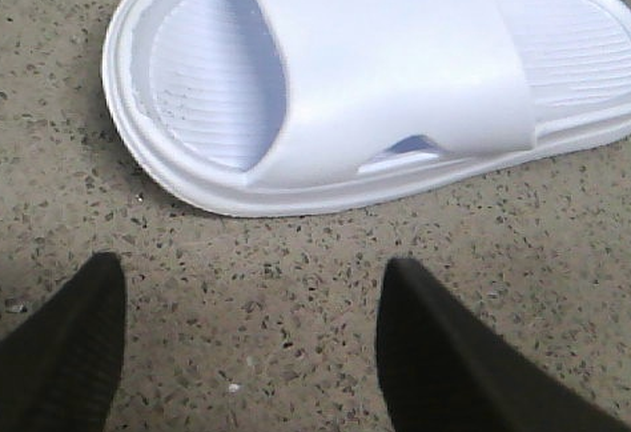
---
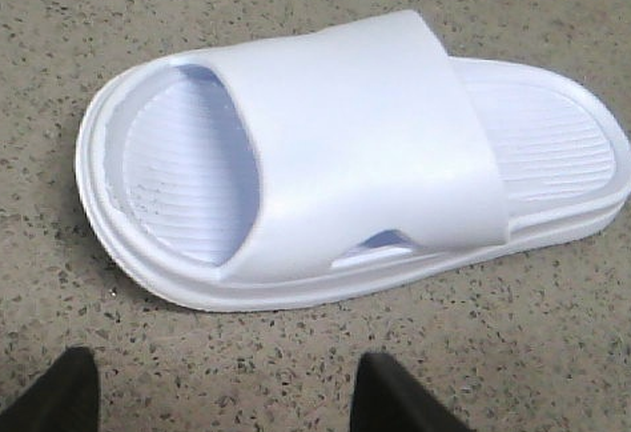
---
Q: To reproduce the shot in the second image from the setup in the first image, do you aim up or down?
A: Up
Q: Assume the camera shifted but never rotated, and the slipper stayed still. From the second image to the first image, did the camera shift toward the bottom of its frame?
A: Yes
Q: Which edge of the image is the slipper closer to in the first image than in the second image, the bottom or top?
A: Top
